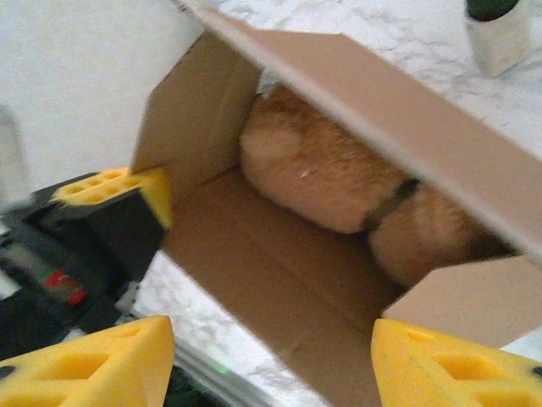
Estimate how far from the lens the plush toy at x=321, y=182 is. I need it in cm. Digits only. 24.2
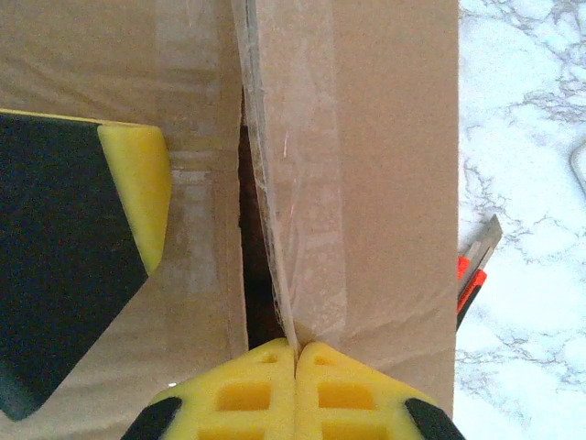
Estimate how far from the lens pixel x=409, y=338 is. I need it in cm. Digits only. 11.3
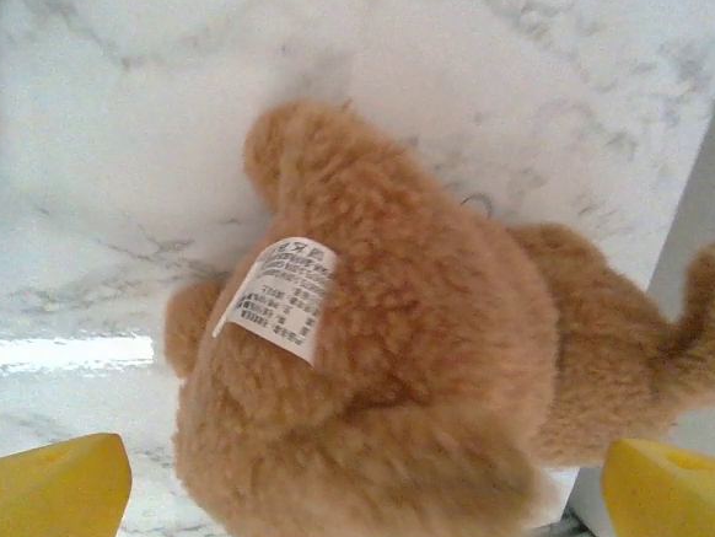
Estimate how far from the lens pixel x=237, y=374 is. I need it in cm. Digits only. 12.4
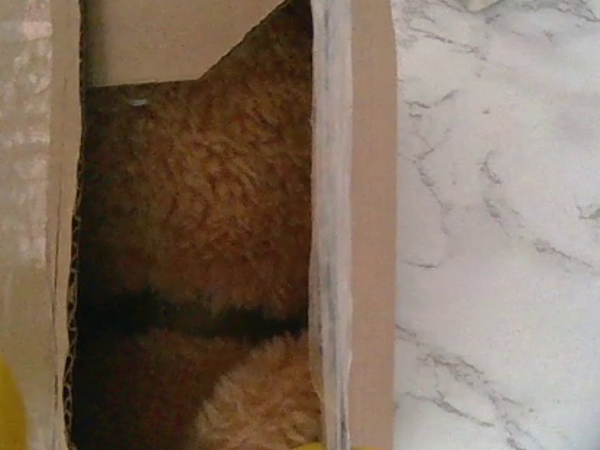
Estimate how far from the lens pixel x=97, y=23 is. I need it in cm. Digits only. 15.0
